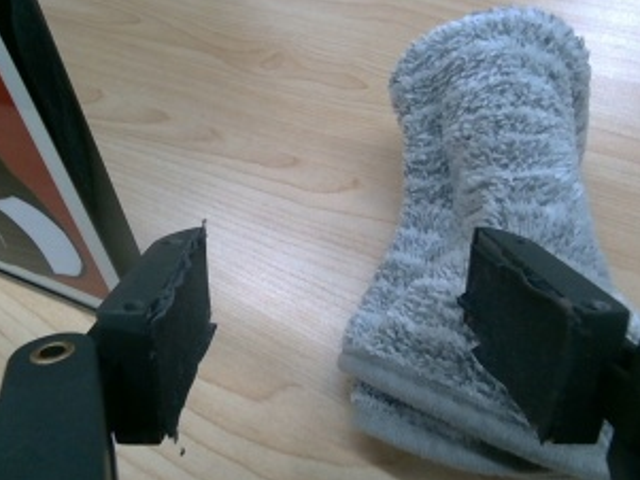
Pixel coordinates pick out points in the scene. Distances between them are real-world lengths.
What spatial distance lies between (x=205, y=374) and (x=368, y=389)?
0.07 m

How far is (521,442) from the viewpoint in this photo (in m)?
0.12

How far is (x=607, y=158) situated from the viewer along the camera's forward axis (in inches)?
8.33

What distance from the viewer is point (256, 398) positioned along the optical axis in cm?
18.4

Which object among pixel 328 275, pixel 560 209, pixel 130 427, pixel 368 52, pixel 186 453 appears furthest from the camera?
pixel 368 52

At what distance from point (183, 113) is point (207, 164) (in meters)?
0.04

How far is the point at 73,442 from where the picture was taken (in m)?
0.05

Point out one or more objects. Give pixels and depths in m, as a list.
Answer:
- towel (490,139): 0.146 m

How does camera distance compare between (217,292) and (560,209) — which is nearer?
(560,209)

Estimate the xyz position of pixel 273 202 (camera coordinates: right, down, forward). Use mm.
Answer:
(-23, -18, 222)

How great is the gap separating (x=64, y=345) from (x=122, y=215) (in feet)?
0.34

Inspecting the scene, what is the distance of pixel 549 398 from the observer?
0.07 m

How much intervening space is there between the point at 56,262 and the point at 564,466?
0.19 meters

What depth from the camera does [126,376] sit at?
0.07 m

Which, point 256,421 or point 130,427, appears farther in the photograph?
point 256,421

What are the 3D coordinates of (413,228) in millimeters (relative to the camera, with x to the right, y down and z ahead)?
(36, -5, 183)

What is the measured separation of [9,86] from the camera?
12.2 centimetres

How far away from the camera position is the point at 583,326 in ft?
0.22
